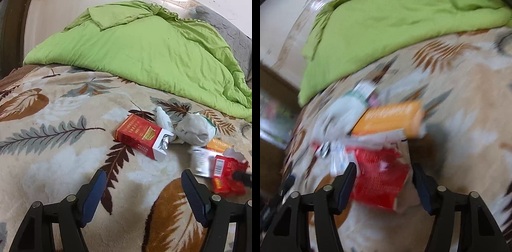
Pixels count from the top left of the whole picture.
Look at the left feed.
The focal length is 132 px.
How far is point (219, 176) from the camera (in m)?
0.182
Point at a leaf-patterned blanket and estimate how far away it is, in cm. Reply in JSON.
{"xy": [59, 114], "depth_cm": 21.2}
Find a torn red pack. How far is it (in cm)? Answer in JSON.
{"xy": [228, 176], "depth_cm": 17.7}
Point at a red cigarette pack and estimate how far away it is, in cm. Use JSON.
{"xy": [140, 136], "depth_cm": 20.6}
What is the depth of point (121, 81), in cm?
39.1
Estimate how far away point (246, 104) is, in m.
0.529
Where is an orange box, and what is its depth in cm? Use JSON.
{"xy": [217, 145], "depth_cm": 25.5}
